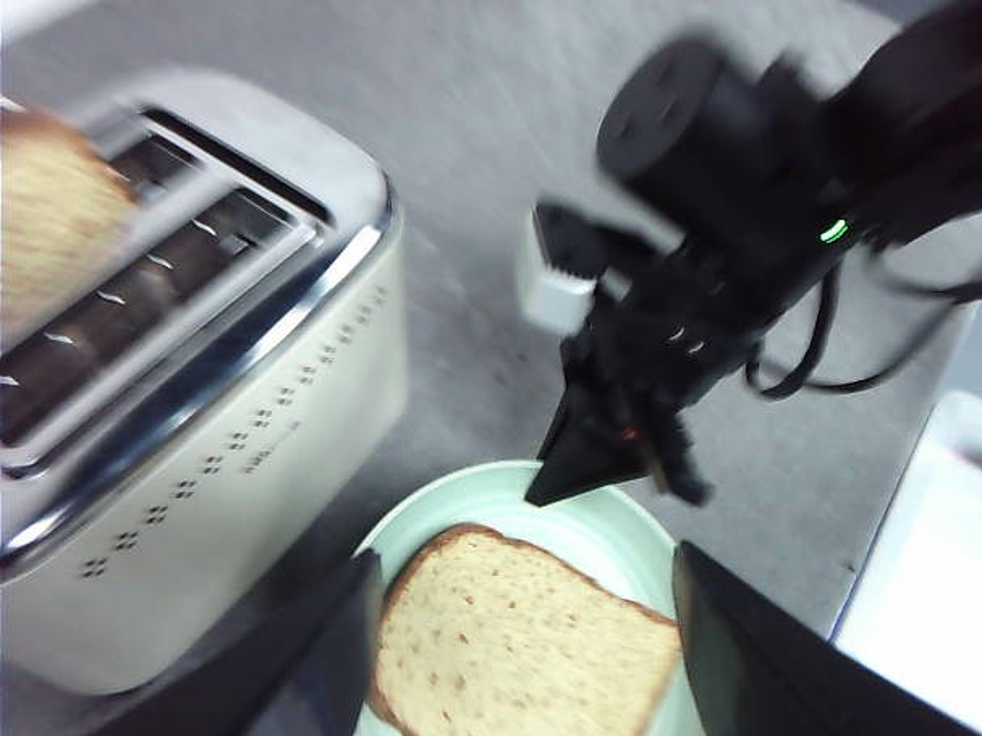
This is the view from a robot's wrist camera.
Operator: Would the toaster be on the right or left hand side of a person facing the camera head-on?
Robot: Right
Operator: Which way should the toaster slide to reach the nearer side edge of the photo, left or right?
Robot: Left
